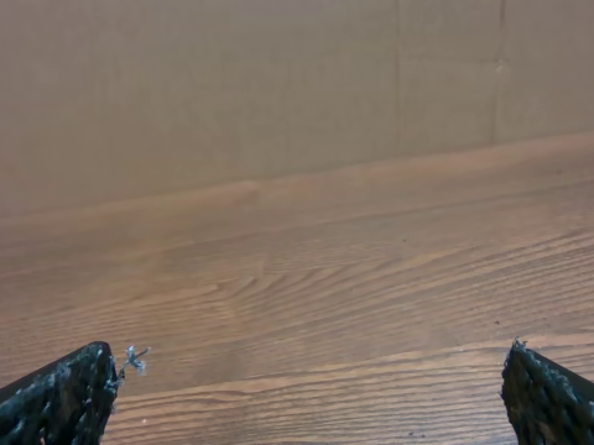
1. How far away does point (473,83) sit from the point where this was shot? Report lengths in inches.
22.5 inches
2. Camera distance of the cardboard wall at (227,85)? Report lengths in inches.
22.2 inches
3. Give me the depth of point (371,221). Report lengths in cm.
46.3 centimeters
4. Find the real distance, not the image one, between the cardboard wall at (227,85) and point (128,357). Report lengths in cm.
38.0 centimeters
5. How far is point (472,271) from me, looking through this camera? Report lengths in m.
0.361 meters
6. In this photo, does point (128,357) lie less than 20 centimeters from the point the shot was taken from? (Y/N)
N
